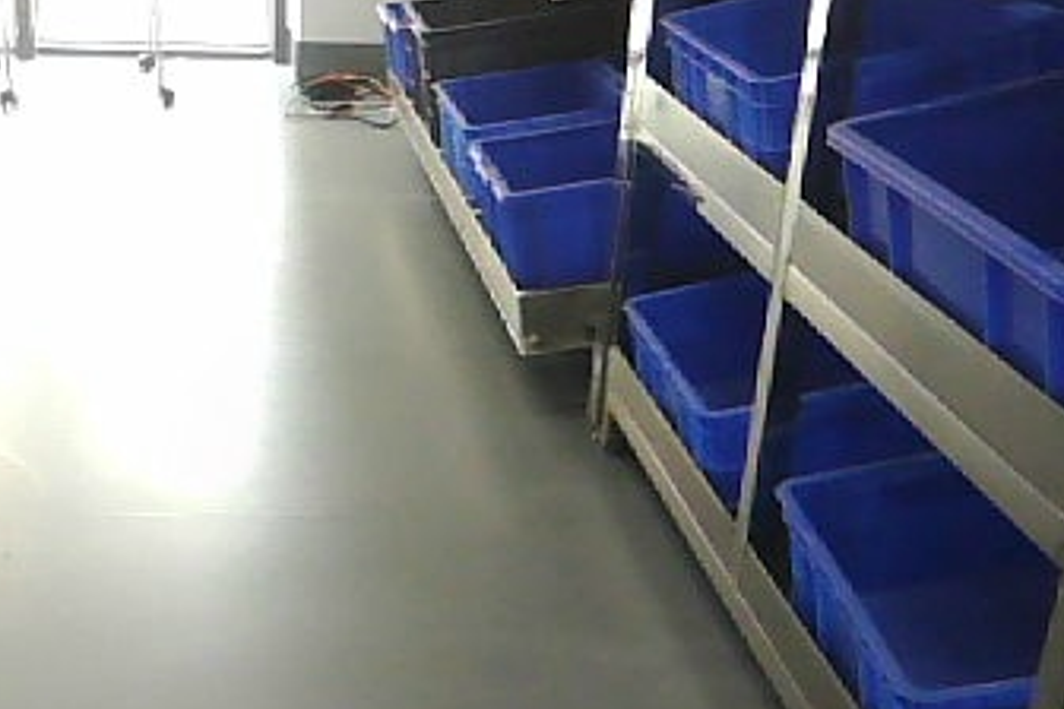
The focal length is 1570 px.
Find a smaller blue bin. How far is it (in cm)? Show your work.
Position in the image: (555, 191)
Opposite edges: (488, 218), (623, 198)
Span in pixels = sqrt((623 - 488)^2 + (218 - 198)^2) = 136 px
True span ≈ 21.2 cm
Distance from the camera = focal length * true span / span in pixels = 1570 * 21.2 / 136 = 244.7 cm
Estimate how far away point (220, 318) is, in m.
3.150
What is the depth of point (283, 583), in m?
2.139
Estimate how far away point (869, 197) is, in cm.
145.7
